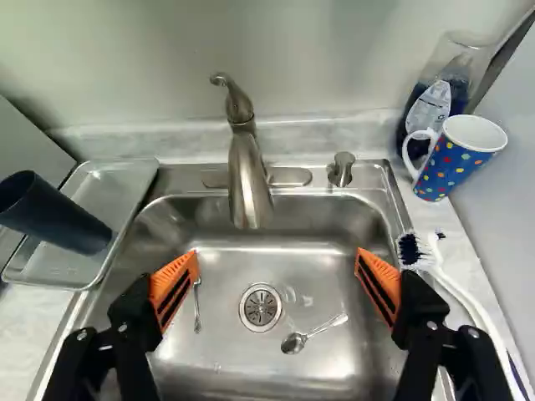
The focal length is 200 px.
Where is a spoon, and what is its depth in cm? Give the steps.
Position in the image: (292, 344)
Endpoints: (282, 351), (340, 313)
Size in pixels = sqrt((340 - 282)**2 + (351 - 313)**2) = 69 px
Physical size ~ 16.3 cm
Depth = focal length * physical size / size in pixels = 200 * 16.3 / 69 = 47.2 cm
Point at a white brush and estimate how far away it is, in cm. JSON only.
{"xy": [416, 254], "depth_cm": 30.4}
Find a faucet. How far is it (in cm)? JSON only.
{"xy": [249, 196], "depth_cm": 21.1}
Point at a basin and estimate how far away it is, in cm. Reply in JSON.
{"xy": [298, 261], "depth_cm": 56.5}
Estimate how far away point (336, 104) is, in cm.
42.7
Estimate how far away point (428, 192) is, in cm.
38.2
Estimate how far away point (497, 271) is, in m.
0.28
